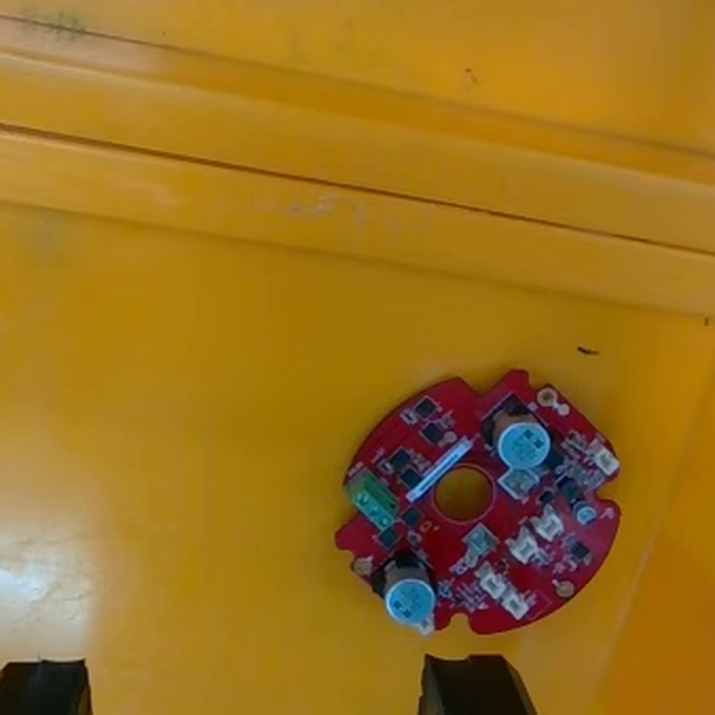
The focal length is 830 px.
The real-world width of the spare circuit board at [515, 525] is close to 89 mm.
The spare circuit board at [515, 525] lies at roughly 276 mm from the camera.
